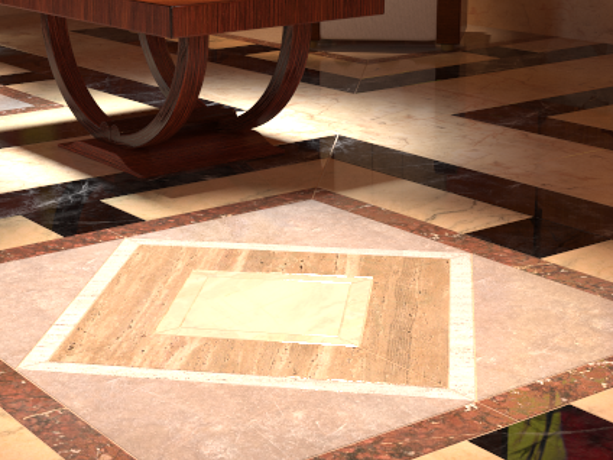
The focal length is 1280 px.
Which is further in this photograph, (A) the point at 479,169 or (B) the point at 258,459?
(A) the point at 479,169

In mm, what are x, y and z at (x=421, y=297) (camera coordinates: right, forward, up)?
(236, 2736, -138)

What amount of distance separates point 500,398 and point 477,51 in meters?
3.80

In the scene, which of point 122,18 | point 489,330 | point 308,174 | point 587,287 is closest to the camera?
point 489,330

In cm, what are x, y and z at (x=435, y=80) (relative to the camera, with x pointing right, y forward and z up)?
(51, 517, 60)

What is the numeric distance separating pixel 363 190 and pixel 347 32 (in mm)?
2459

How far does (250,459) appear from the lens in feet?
6.63

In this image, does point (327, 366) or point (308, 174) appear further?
point (308, 174)

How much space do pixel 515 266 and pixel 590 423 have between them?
2.61 ft

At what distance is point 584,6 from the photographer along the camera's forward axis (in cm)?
612

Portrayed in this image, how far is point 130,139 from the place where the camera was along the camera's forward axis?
12.4 ft

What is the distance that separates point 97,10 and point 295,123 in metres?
1.06

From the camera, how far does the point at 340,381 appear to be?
232 centimetres

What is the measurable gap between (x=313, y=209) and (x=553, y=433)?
1.34 m

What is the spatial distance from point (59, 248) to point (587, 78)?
9.25 feet

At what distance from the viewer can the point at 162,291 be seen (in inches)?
108

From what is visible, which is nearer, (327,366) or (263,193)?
(327,366)

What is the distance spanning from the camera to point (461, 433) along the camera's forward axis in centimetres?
213

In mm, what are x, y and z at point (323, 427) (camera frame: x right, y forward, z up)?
(24, 2134, -319)

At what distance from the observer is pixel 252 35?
640cm

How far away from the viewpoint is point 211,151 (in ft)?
12.8

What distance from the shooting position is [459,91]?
194 inches

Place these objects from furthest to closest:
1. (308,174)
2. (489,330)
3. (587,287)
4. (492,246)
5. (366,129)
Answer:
(366,129) > (308,174) > (492,246) > (587,287) > (489,330)
